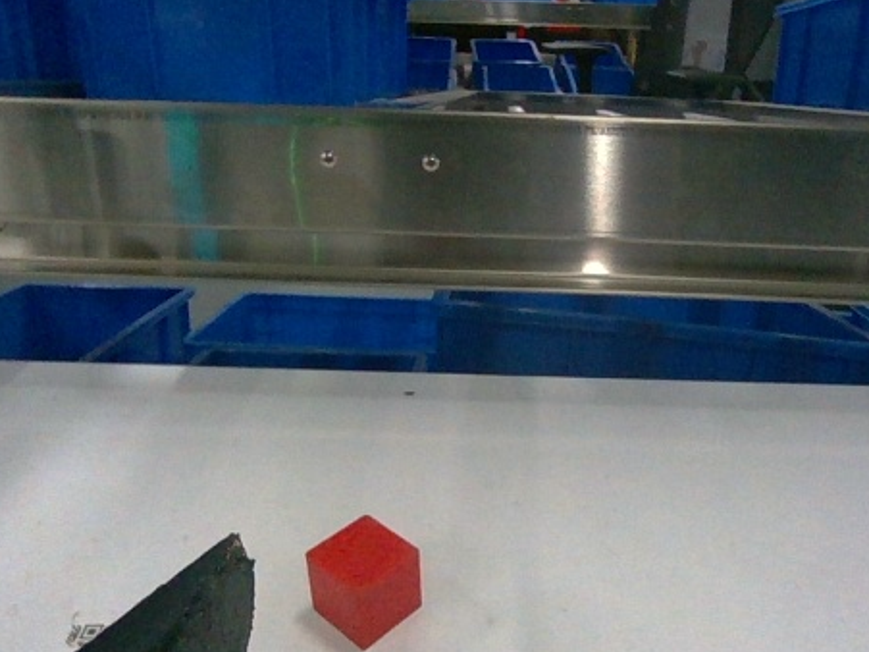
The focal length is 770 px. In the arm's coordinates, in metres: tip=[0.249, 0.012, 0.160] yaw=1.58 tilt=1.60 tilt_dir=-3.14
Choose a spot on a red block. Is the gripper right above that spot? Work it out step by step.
Red block: at (365, 570)
Where the gripper would land: below the image
Offset right in the image: about -0.065 m
Offset up in the image: about 0.166 m
Image right, in the arm's axes = (cos(yaw), sin(yaw)) = (cos(1.58), sin(1.58)) = (-0.009, 1.000)
Image up, in the arm's axes = (-sin(yaw), cos(yaw)) = (-1.000, -0.009)
Move = offset right * image right + offset up * image up = -0.065 * (-0.009, 1.000) + 0.166 * (-1.000, -0.009) = (-0.165, -0.066) m
Target = tip + move = (0.249, 0.012) + (-0.165, -0.066) = (0.084, -0.054) m
Distance to move = sqrt((-0.165)^2 + (-0.066)^2) = 0.178 m
Lined up (within 0.02 m)? 0.178 >= 0.02, so no
